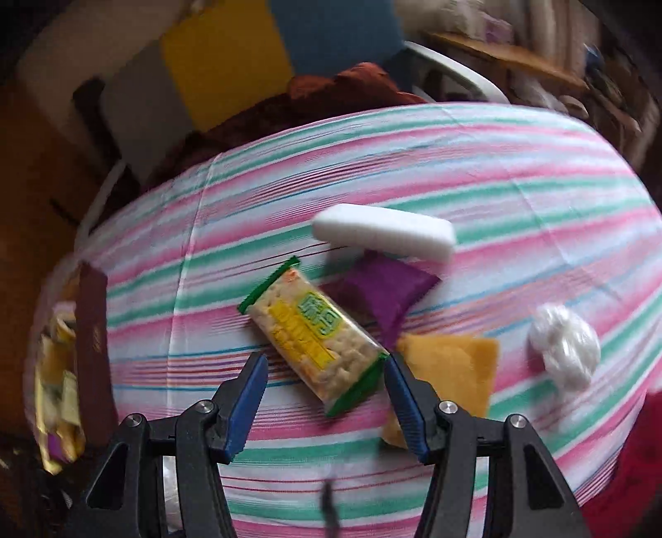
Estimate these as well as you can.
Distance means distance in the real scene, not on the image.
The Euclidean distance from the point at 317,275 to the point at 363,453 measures 13.6 cm.
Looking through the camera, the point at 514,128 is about 23.2 cm away.
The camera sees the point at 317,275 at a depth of 20.2 cm.
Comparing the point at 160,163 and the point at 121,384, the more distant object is the point at 160,163.
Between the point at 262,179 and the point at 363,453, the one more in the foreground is the point at 363,453.
